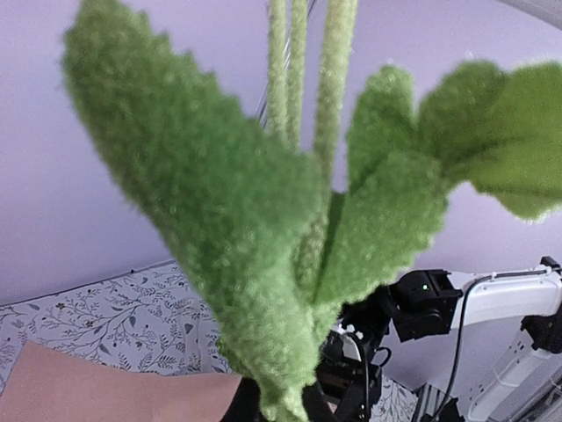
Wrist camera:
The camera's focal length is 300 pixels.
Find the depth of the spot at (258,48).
The camera is 65.6 centimeters from the spot at (258,48).
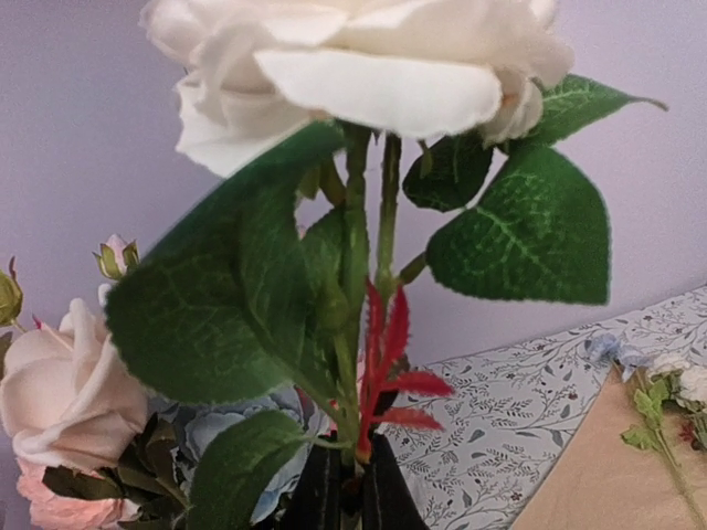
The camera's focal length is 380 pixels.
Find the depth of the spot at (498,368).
The camera is 64.9 centimeters from the spot at (498,368).
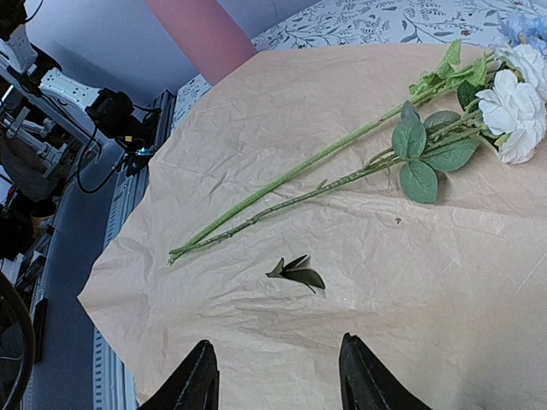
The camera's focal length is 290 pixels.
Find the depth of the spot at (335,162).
The camera is 30.0 centimeters from the spot at (335,162).
